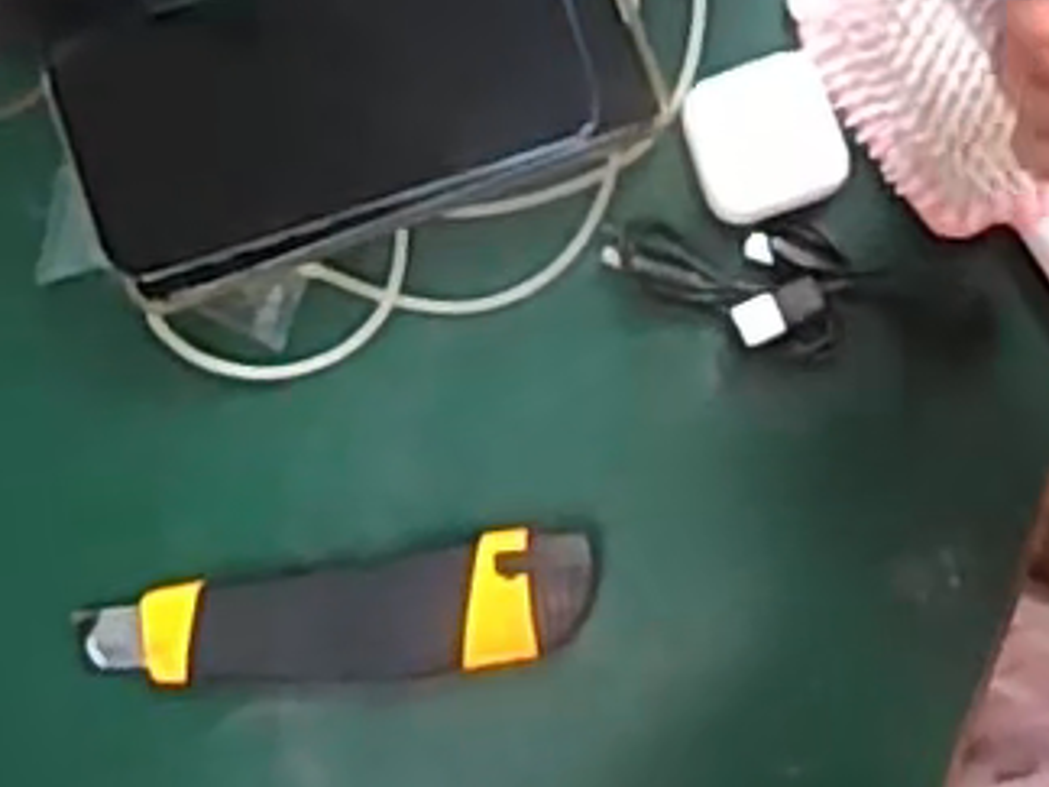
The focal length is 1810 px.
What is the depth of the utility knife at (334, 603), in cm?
55.7
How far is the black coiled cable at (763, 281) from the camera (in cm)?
53.8
